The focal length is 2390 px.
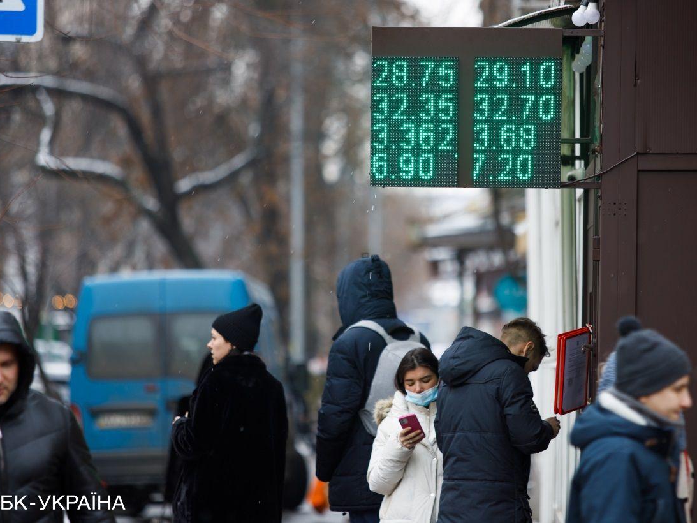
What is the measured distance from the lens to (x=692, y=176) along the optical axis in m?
11.8

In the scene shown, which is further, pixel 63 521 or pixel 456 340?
pixel 456 340

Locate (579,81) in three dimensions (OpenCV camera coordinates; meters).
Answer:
(1.47, -1.14, 15.18)

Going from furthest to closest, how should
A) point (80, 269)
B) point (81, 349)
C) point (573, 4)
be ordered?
point (80, 269) > point (81, 349) > point (573, 4)

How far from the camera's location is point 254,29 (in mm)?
44109

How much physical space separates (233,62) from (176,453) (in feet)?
111

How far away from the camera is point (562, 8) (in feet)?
44.8

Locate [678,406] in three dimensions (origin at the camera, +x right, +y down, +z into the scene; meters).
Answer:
(1.02, 0.45, 7.34)

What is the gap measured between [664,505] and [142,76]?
3316cm

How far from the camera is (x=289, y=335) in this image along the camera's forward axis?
200 ft

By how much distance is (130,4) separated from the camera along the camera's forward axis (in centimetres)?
3547

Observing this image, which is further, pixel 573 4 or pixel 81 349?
pixel 81 349

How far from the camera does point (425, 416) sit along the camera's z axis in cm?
1150

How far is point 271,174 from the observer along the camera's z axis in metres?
53.7

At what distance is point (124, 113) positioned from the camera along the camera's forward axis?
36560mm

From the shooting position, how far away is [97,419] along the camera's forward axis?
84.0 ft

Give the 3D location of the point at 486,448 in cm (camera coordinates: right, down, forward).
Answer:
(61, 83, 1055)

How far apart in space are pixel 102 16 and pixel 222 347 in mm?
25609

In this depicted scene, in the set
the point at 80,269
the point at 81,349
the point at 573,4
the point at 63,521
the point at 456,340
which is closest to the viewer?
the point at 63,521

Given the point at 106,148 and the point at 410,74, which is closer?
the point at 410,74

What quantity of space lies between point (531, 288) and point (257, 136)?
987 inches

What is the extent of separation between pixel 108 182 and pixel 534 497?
1530 centimetres

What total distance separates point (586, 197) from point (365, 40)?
27803 mm
